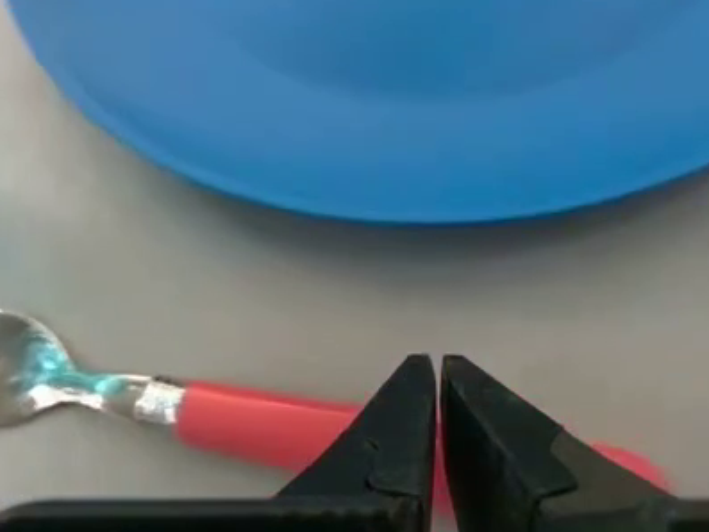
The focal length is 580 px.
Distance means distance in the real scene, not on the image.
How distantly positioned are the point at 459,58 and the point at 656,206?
5.5 centimetres

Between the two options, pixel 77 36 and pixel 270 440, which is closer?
pixel 270 440

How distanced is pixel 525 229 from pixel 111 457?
98 mm

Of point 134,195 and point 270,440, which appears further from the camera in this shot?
point 134,195

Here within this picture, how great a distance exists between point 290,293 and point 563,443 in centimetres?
6.9

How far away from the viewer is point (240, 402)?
112 millimetres

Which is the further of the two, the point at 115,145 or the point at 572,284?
the point at 115,145

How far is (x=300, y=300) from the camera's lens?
123 mm

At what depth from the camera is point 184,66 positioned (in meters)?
0.142

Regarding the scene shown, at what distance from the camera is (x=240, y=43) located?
14.6 cm

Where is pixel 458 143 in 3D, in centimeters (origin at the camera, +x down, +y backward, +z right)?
(-2.6, -12.3, 2.2)

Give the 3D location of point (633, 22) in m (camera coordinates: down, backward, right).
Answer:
(-0.055, -0.128, 0.063)

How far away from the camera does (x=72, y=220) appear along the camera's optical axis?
140mm

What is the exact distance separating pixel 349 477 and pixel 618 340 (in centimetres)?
6.9

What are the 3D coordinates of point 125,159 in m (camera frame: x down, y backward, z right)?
(-0.026, -0.143, -0.055)

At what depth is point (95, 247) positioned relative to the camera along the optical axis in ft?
0.448

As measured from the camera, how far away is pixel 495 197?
4.39 inches

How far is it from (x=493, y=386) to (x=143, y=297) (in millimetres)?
81

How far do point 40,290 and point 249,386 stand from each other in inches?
2.23

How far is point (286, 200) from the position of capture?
0.117 meters

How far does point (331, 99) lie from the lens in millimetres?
134
